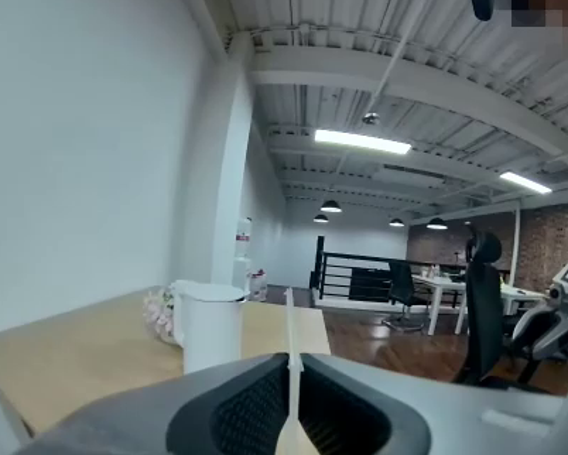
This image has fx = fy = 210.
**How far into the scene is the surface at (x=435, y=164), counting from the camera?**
313.7 centimeters

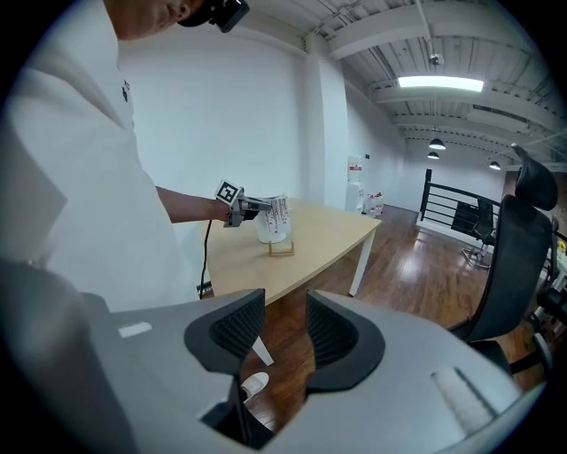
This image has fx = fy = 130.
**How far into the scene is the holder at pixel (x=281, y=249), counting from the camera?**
55.4 centimeters

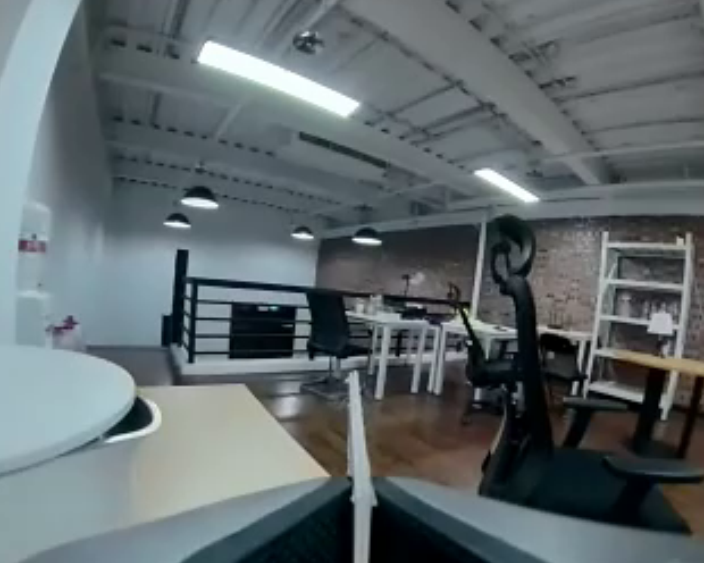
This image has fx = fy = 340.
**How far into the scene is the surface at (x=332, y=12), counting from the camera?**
203.1 centimeters

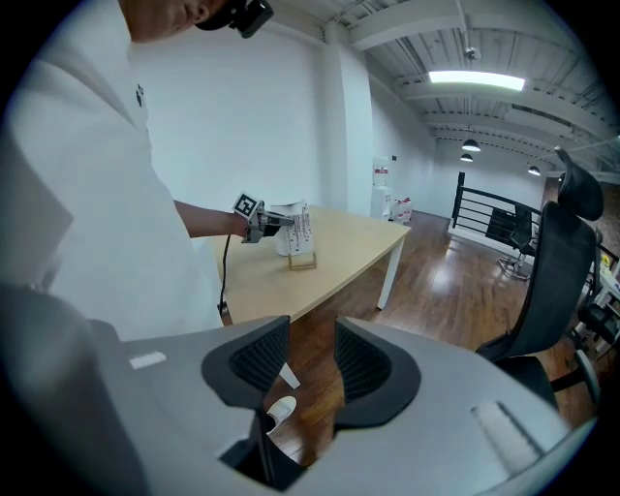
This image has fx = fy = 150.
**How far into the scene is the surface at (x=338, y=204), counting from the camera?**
152.1 centimeters

